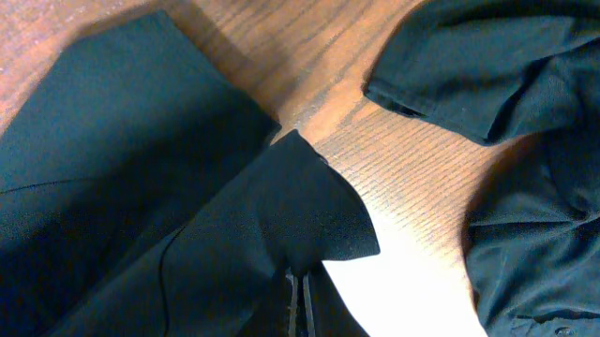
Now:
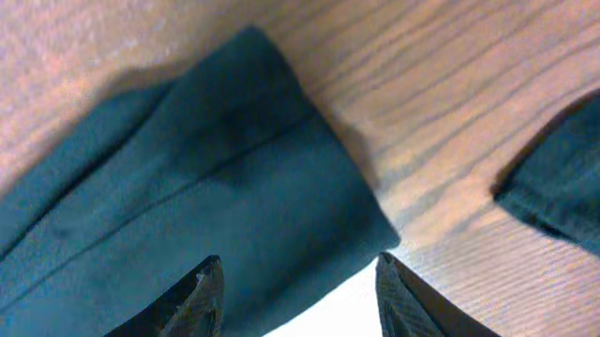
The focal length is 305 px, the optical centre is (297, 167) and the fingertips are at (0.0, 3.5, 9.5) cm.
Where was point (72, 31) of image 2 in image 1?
[37, 4]
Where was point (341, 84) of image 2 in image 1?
[236, 21]
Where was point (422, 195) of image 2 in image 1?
[312, 98]
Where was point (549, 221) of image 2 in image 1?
[403, 103]
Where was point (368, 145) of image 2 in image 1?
[264, 65]
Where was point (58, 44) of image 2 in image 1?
[29, 16]
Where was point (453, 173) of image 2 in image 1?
[331, 78]
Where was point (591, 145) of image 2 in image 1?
[421, 43]
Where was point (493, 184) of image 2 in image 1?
[362, 83]
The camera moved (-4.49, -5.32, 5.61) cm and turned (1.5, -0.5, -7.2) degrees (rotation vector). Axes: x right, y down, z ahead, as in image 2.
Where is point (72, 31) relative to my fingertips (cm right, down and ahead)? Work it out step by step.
In image 1: (37, 4)
Lens distortion: small
Corrected for the turn = (37, 4) rotated by (-1.5, 0.5, 7.2) degrees = (67, -15)
Shift in y = -15 - 31 = -46 px
Pixels from centre = -15 - 167 = -182 px
Depth = (focal length * move down - pixels from centre * move ahead) / shift = (305 * (-5.32) - (-182) * 5.61) / (-46) = (-1622.6 - (-1021.02)) / (-46) = -601.58 / (-46) = 13.1 cm
Right of the camera ≈ -9.8 cm
Down from the camera ≈ -5.9 cm
From the fingertips = (right, down, depth) - fingertips = (-9.8, -5.9, 13.1) - (0.0, 3.5, 9.5) = (-9.8, -9.4, 3.6) cm
Would the fingertips close on that exact spot? no
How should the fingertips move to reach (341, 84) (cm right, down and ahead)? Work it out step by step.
In image 1: (236, 21)
Lens distortion: small
Corrected for the turn = (236, 21) rotated by (-1.5, 0.5, 7.2) degrees = (257, 25)
Shift in x = 257 - 341 = -84 px
Pixels from centre = 257 - 297 = -40 px
Depth = (focal length * move right - pixels from centre * move ahead) / shift = (305 * (-4.49) - (-40) * 5.61) / (-84) = (-1369.45 - (-224.4)) / (-84) = -1145.05 / (-84) = 13.6 cm
Right of the camera = (x - centre x) * depth / focal length = (341 - 297) * 13.6 / 305 = 2.0 cm
Down from the camera = (y - centre y) * depth / focal length = (84 - 167) * 13.6 / 305 = -3.7 cm
From the fingertips = (right, down, depth) - fingertips = (2.0, -3.7, 13.6) - (0.0, 3.5, 9.5) = (2.0, -7.2, 4.1) cm
Would the fingertips close on that exact spot? no
